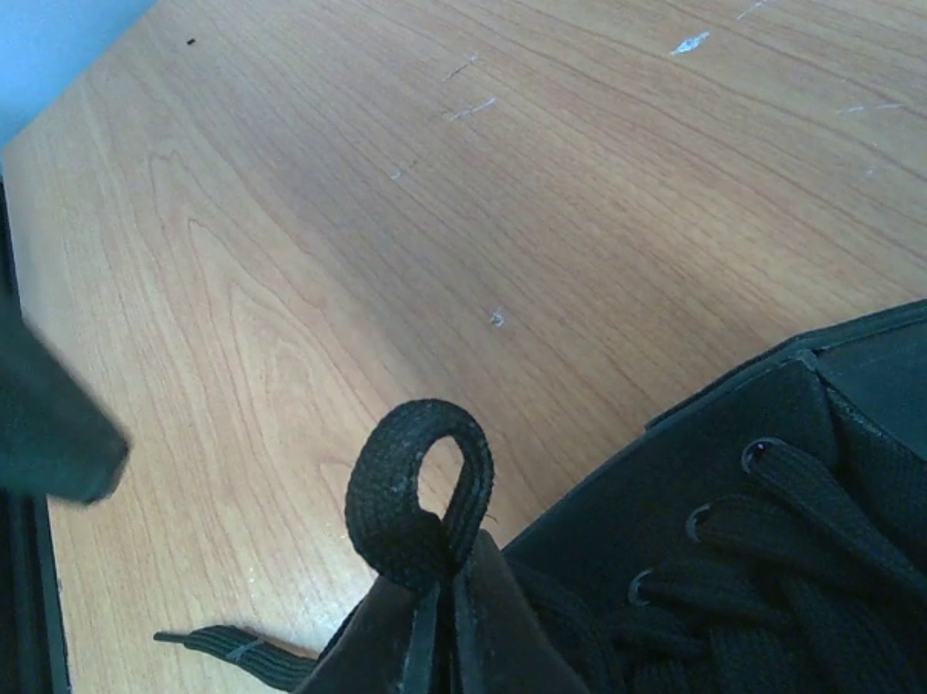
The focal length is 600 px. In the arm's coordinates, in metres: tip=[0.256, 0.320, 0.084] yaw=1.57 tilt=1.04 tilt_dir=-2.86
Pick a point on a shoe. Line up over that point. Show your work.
Shoe: at (734, 570)
Where the gripper would land: (444, 563)
Offset right in the image ~ 0.042 m
Offset up in the image ~ 0.001 m
Image right, in the arm's axes = (cos(yaw), sin(yaw)) = (cos(1.57), sin(1.57)) = (0.001, 1.000)
Image up, in the arm's axes = (-sin(yaw), cos(yaw)) = (-1.000, 0.001)
Move = offset right * image right + offset up * image up = 0.042 * (0.001, 1.000) + 0.001 * (-1.000, 0.001) = (-0.001, 0.042) m
New position = tip + move = (0.256, 0.320) + (-0.001, 0.042) = (0.255, 0.362) m
Distance to move = sqrt((-0.001)**2 + 0.042**2) = 0.042 m
Lined up before the move (within 0.02 m)? 0.042 >= 0.02, so no
